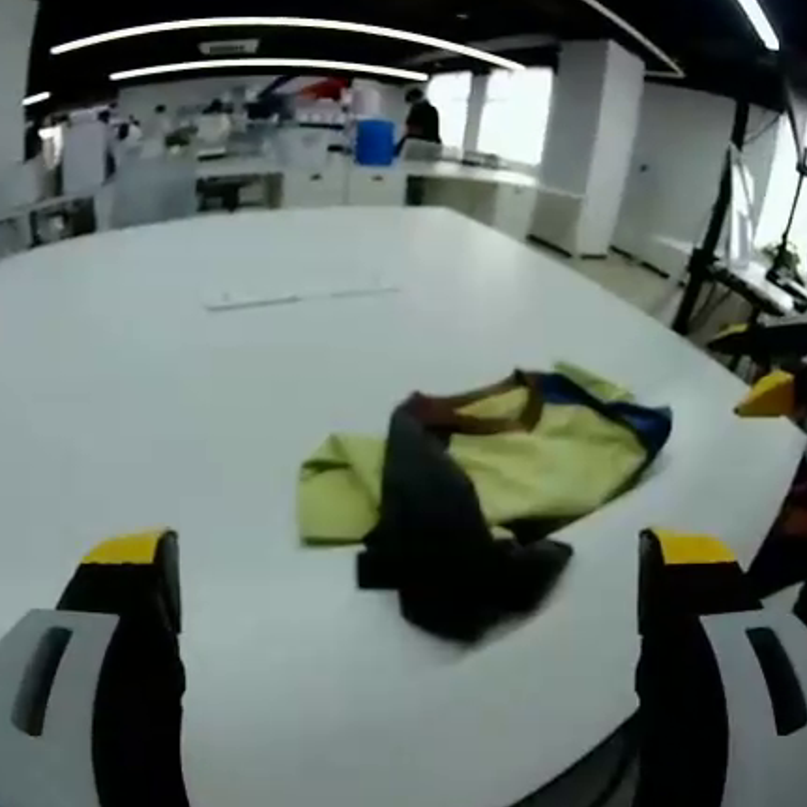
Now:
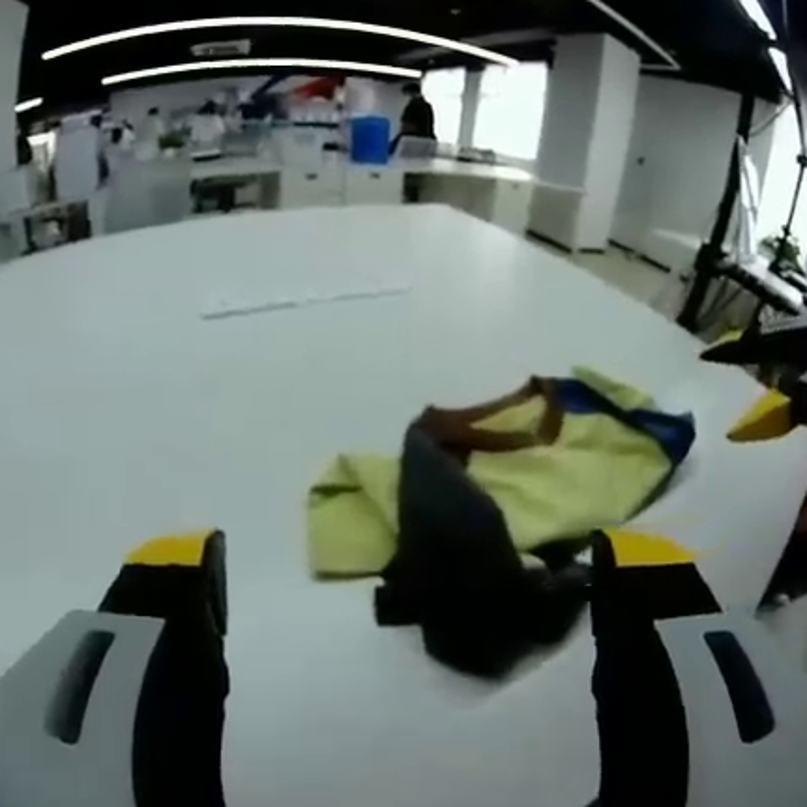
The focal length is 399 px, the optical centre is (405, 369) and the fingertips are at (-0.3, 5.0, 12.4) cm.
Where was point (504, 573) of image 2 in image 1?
[475, 541]
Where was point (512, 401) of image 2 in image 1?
[495, 391]
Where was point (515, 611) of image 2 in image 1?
[488, 581]
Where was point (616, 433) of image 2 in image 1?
[594, 423]
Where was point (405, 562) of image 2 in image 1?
[385, 532]
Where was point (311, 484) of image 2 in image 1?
[303, 459]
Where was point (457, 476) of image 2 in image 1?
[437, 456]
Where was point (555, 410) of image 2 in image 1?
[535, 400]
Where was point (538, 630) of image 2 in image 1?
[509, 599]
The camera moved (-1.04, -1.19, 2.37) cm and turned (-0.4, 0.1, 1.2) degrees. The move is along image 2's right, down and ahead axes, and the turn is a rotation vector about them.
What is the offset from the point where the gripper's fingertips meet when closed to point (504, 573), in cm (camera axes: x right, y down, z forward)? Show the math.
Same point in image 1: (475, 541)
Lens distortion: too large to triangulate
Depth by eye ≈ 17.5 cm
Right of the camera ≈ 4.9 cm
Down from the camera ≈ 10.1 cm
Offset = (right, down, depth) - fingertips = (4.9, 10.1, 17.5) - (-0.3, 5.0, 12.4) = (5.2, 5.1, 5.1) cm
Would the fingertips close on that exact spot? no
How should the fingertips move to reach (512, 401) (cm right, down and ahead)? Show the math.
Same point in image 1: (495, 391)
Lens distortion: too large to triangulate
Depth by eye ≈ 33.6 cm
Right of the camera ≈ 9.2 cm
Down from the camera ≈ 2.7 cm
Offset = (right, down, depth) - fingertips = (9.2, 2.7, 33.6) - (-0.3, 5.0, 12.4) = (9.5, -2.3, 21.2) cm
Would the fingertips close on that exact spot? no
